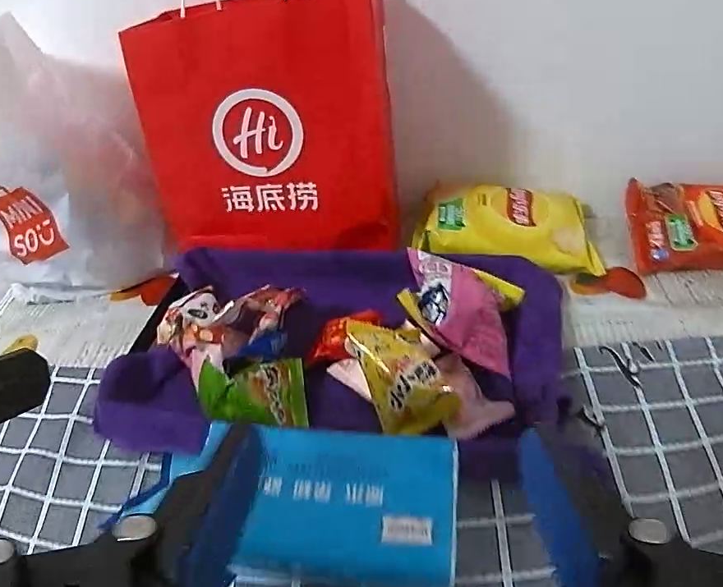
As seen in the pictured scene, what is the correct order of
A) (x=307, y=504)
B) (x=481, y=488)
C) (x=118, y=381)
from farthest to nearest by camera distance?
(x=118, y=381) → (x=481, y=488) → (x=307, y=504)

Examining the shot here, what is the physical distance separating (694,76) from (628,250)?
0.218m

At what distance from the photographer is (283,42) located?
368 millimetres

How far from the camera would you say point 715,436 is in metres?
0.306

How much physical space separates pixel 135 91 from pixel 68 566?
43.7 centimetres

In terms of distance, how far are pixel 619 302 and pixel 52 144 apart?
55.9 centimetres

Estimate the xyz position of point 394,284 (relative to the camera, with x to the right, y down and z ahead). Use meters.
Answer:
(0.031, -0.008, 0.472)

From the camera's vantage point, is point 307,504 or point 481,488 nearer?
point 307,504

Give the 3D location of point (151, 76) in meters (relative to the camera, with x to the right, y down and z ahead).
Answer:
(-0.189, -0.192, 0.394)

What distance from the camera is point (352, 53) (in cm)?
36.7

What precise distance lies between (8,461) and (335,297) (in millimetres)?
345

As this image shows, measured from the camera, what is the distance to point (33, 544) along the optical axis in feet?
0.951

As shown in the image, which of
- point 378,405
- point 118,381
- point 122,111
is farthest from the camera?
point 122,111

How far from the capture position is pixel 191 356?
0.404 meters

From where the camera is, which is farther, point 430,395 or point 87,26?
point 87,26

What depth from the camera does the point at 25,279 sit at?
1.640 ft

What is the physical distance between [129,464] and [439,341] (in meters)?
0.259

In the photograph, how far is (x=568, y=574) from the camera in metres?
0.076

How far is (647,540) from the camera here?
6.7 centimetres

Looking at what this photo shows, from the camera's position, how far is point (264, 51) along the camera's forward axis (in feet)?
1.232

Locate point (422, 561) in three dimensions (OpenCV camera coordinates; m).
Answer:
(0.029, 0.134, 0.228)

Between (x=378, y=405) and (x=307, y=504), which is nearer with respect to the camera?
(x=307, y=504)

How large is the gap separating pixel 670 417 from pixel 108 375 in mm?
444
